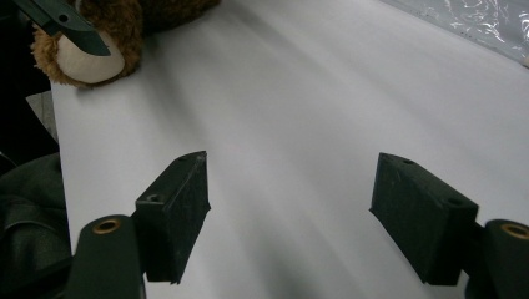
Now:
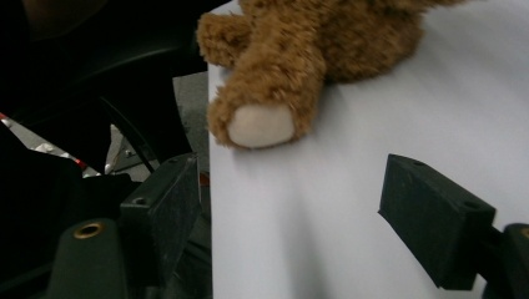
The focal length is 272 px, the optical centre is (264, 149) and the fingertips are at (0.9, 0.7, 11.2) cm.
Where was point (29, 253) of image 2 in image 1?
out of view
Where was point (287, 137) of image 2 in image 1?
[121, 70]
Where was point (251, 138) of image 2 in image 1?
[87, 73]
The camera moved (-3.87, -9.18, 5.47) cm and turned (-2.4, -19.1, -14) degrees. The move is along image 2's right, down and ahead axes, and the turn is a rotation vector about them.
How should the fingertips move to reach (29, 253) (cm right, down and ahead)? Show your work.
Same point in image 1: out of view, so can't triangulate
Depth by eye ~ 20.1 cm
Right of the camera ~ -17.5 cm
Down from the camera ~ 7.8 cm
From the fingertips = (right, down, depth) - fingertips = (-17.5, 7.8, 20.1) - (0.9, 0.7, 11.2) = (-18.4, 7.1, 8.9) cm
Between the fingers? no
